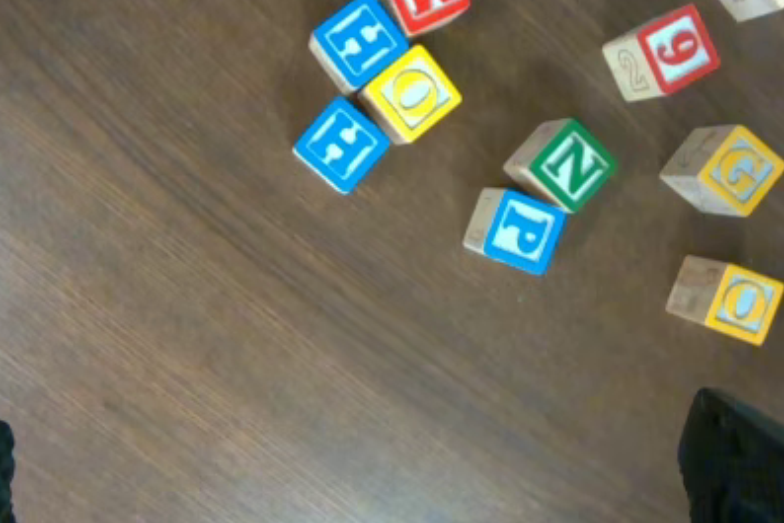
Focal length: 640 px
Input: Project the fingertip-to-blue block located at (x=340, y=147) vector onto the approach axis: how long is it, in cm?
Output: 18.6
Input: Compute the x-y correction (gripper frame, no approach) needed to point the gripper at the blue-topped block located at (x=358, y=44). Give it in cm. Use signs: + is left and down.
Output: [-1.3, -1.9]
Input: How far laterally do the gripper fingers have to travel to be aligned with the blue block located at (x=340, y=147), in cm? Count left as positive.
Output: -0.6
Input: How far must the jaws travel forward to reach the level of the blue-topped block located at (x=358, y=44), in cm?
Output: 20.3
